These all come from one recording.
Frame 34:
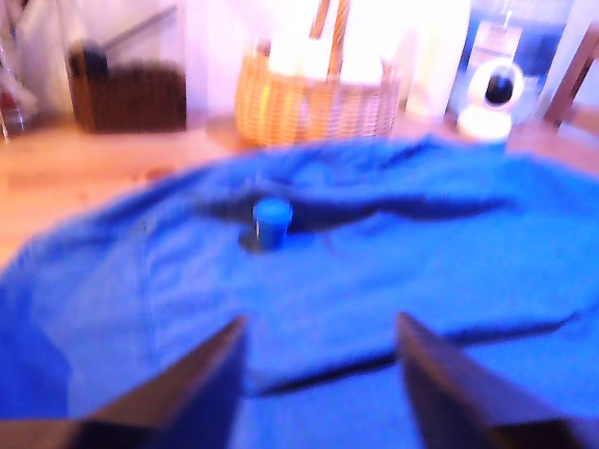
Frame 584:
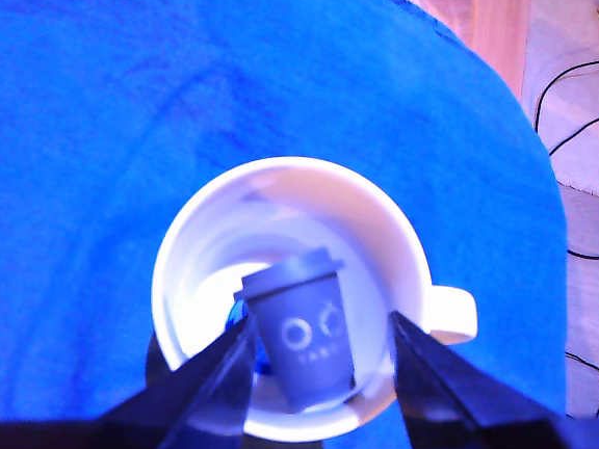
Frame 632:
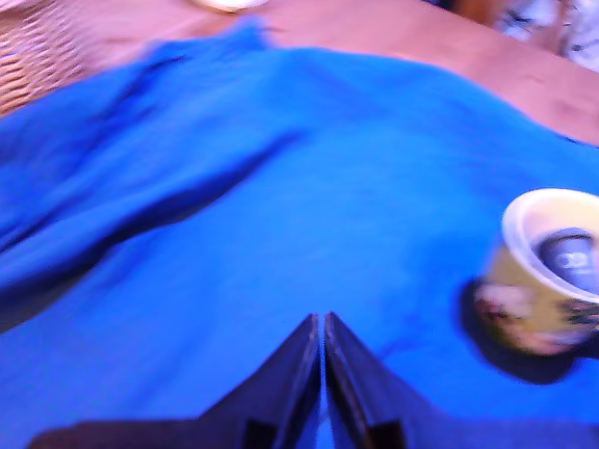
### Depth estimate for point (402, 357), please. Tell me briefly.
Close to 0.297m.

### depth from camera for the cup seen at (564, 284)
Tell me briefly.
About 0.250m from the camera.

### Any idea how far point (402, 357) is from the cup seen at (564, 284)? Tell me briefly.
It comes to 0.103m.

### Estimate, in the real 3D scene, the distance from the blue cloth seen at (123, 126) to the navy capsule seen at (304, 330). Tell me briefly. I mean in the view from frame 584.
Around 0.142m.

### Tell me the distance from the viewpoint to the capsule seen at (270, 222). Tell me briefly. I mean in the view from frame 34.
Depth: 0.419m.

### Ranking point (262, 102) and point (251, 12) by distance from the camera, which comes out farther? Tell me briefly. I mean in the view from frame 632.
That's point (251, 12).

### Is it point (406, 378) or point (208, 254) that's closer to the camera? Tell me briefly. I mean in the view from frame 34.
Point (406, 378), it seems.

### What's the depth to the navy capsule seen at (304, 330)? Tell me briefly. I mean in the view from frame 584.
The camera is 0.130m from the navy capsule seen at (304, 330).

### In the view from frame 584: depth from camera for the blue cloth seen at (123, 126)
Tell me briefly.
About 0.218m from the camera.

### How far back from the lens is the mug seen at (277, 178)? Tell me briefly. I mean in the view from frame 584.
Looks like 0.148m.

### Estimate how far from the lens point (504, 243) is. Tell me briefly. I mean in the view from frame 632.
It's 0.281m away.

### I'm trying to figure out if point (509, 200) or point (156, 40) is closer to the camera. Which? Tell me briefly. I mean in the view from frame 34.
That would be point (509, 200).

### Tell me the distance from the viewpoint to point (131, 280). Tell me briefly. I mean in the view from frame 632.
Somewhere near 0.314m.

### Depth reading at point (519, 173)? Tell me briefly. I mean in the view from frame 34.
Around 0.563m.

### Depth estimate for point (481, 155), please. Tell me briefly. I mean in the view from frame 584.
It's about 0.238m away.

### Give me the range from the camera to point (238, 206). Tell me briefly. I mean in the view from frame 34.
It's about 0.453m away.

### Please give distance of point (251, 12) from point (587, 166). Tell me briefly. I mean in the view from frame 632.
Roughly 0.404m.

